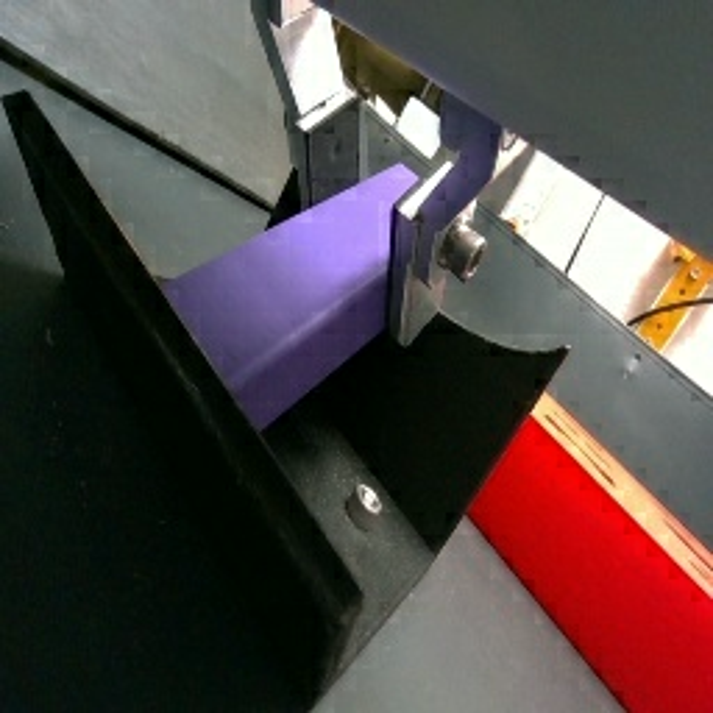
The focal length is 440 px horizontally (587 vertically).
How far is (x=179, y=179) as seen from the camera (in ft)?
0.991

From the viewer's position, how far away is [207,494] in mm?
86

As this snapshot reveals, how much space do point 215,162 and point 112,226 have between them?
0.300 m

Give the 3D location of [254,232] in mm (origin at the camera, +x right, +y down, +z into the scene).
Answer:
(-74, -73, 342)

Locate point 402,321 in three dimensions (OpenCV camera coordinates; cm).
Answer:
(1.6, -0.8, 13.0)

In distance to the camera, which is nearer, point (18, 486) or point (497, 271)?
point (18, 486)

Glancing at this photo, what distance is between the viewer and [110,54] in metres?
0.286

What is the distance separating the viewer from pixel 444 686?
0.119 meters

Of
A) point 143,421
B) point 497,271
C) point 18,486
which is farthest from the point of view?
point 497,271

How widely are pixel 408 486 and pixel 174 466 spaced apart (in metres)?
0.084

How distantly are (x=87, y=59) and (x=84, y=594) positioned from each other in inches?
11.22

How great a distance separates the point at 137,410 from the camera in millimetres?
111

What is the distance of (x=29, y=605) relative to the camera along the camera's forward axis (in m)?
0.069

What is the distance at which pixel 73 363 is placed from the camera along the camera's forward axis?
0.112 meters

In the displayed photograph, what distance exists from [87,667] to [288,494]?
3.9 centimetres

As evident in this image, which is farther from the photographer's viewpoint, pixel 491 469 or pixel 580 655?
pixel 580 655

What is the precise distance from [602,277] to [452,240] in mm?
575

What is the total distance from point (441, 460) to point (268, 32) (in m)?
0.112

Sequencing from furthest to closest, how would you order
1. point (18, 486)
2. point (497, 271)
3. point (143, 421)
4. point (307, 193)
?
point (497, 271), point (307, 193), point (143, 421), point (18, 486)

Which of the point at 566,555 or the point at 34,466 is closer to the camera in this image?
the point at 34,466

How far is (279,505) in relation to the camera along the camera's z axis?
0.065 meters

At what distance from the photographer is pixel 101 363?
0.389 ft

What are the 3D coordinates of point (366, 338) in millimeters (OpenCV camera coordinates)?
(5, -4, 133)
